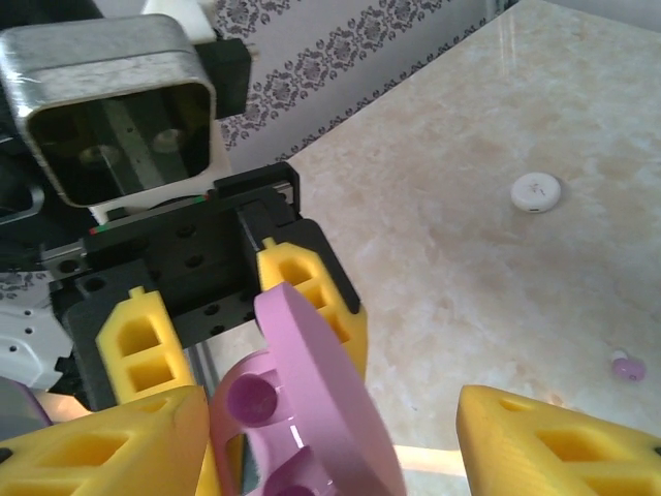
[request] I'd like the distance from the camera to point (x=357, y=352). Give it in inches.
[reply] 5.1 in.
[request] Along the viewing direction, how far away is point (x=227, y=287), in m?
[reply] 0.170 m.
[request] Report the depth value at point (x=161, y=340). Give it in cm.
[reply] 11.7 cm.
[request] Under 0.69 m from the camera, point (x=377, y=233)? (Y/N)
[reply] Y.
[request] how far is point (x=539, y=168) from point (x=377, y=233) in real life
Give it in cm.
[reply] 20.4 cm.
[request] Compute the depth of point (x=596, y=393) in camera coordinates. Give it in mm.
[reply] 333 mm.
